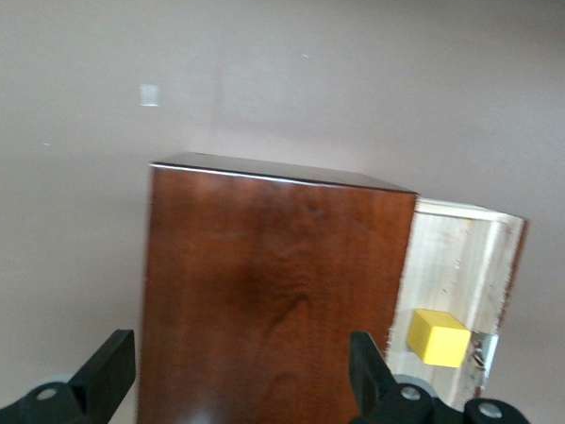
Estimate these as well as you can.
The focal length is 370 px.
[INFO] lateral correction for the yellow block: right
[INFO] the yellow block ahead of fingertips along the approach axis (centimeters): 26
